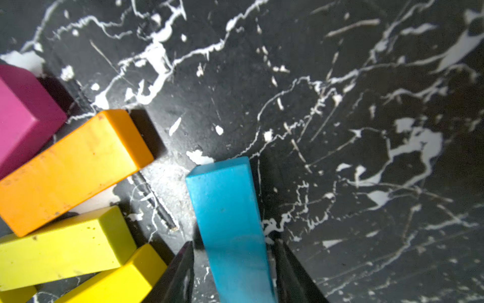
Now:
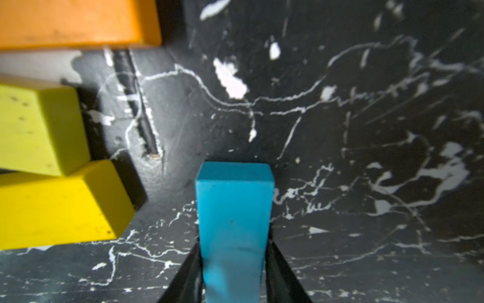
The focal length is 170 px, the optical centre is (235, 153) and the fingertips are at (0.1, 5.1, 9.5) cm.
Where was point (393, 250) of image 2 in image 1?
[428, 235]
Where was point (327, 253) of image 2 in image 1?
[357, 262]
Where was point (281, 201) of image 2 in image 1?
[282, 227]
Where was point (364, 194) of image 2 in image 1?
[351, 193]
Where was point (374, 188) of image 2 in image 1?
[357, 184]
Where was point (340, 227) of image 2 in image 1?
[351, 231]
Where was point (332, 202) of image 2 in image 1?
[327, 211]
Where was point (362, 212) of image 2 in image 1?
[362, 210]
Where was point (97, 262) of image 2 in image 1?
out of view
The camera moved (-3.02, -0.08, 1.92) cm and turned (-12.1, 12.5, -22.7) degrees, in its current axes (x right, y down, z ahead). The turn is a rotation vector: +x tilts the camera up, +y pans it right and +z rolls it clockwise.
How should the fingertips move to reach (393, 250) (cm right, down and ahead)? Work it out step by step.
In image 1: (428, 235)
Lens distortion: small
Without the rotation = (428, 235) rotated by (12.1, -12.5, 22.7) degrees = (320, 230)
Shift in x = 320 - 393 = -73 px
Pixels from centre = 320 - 235 = 85 px
Depth = (focal length × move right - pixels from centre × move ahead) / shift = (170 × (-3.02) - 85 × 1.92) / (-73) = (-513.4 - 163.2) / (-73) = -676.6 / (-73) = 9.3 cm
Right of the camera ≈ 8.7 cm
Down from the camera ≈ 4.9 cm
From the fingertips = (right, down, depth) - fingertips = (8.7, 4.9, 9.3) - (0.1, 5.1, 9.5) = (8.6, -0.2, -0.2) cm
Between the fingers? no
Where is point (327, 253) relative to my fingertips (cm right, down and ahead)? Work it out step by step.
In image 1: (357, 262)
Lens distortion: small
Without the rotation = (357, 262) rotated by (12.1, -12.5, 22.7) degrees = (265, 234)
Shift in x = 265 - 327 = -62 px
Pixels from centre = 265 - 235 = 30 px
Depth = (focal length × move right - pixels from centre × move ahead) / shift = (170 × (-3.02) - 30 × 1.92) / (-62) = (-513.4 - 57.6) / (-62) = -571 / (-62) = 9.2 cm
Right of the camera ≈ 5.0 cm
Down from the camera ≈ 5.1 cm
From the fingertips = (right, down, depth) - fingertips = (5.0, 5.1, 9.2) - (0.1, 5.1, 9.5) = (4.9, 0.0, -0.3) cm
Between the fingers? maybe
